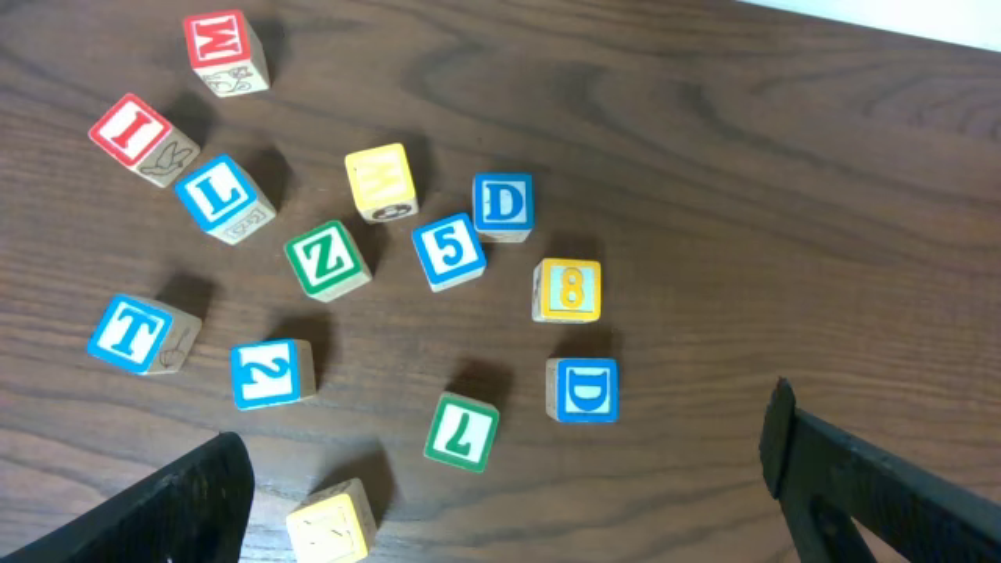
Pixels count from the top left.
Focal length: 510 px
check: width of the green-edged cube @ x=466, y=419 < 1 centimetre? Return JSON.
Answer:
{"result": false}
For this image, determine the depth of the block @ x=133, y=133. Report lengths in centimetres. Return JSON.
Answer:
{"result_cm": 24.9}
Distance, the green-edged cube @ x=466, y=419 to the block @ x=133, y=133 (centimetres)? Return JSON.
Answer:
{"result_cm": 21.7}
